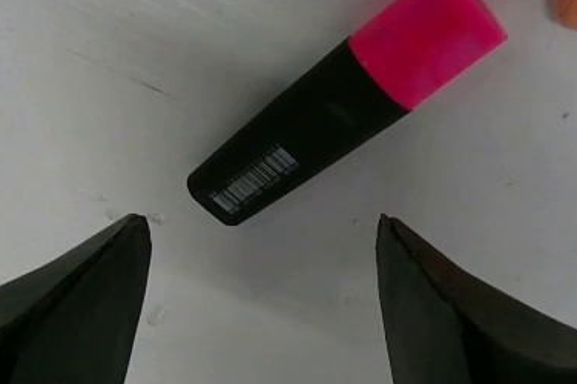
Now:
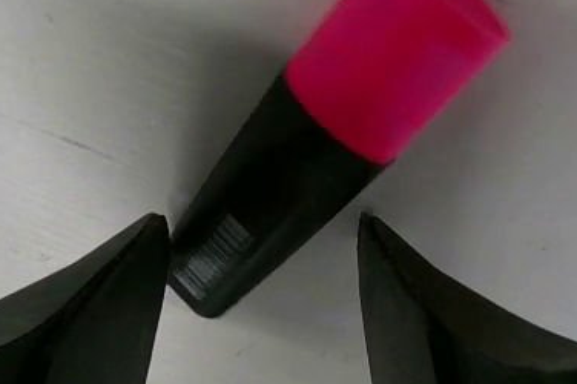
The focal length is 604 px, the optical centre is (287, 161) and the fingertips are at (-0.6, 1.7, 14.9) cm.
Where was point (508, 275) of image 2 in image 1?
[485, 212]
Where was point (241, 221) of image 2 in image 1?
[290, 152]
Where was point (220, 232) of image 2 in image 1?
[267, 161]
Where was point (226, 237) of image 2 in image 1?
[272, 164]
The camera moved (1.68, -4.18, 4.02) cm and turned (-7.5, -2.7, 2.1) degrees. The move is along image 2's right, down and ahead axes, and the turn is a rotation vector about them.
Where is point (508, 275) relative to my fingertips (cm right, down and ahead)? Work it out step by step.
Match in image 1: (485, 212)
Lens distortion: small
With the camera's turn undone = (485, 212) rotated by (7.5, 2.7, -2.1) degrees = (517, 125)
Shift in y = 125 − 275 = -150 px
Pixels from centre = 125 − 161 = -36 px
Depth = (focal length × move down − pixels from centre × move ahead) ÷ shift = (604 × (-4.18) − (-36) × 4.02) ÷ (-150) = (-2524.72 − (-144.72)) ÷ (-150) = -2380 ÷ (-150) = 15.9 cm
Right of the camera = (x − centre x) × depth ÷ focal length = (508 − 287) × 15.9 ÷ 604 = 5.8 cm
Down from the camera = (y − centre y) × depth ÷ focal length = (275 − 161) × 15.9 ÷ 604 = 3.0 cm
From the fingertips = (right, down, depth) − fingertips = (5.8, 3.0, 15.9) − (-0.6, 1.7, 14.9) = (6.4, 1.3, 1.0) cm
Would the fingertips close on that exact spot? no
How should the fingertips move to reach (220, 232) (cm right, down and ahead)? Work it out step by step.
Match in image 1: (267, 161)
Lens distortion: small
With the camera's turn undone = (267, 161) rotated by (7.5, 2.7, -2.1) degrees = (294, 82)
Shift in y = 82 − 232 = -150 px
Pixels from centre = 82 − 161 = -79 px
Depth = (focal length × move down − pixels from centre × move ahead) ÷ shift = (604 × (-4.18) − (-79) × 4.02) ÷ (-150) = (-2524.72 − (-317.58)) ÷ (-150) = -2207.14 ÷ (-150) = 14.7 cm
Right of the camera = (x − centre x) × depth ÷ focal length = (220 − 287) × 14.7 ÷ 604 = -1.6 cm
Down from the camera = (y − centre y) × depth ÷ focal length = (232 − 161) × 14.7 ÷ 604 = 1.7 cm
From the fingertips = (right, down, depth) − fingertips = (-1.6, 1.7, 14.7) − (-0.6, 1.7, 14.9) = (-1.0, 0.0, -0.2) cm
Would the fingertips close on that exact spot? yes
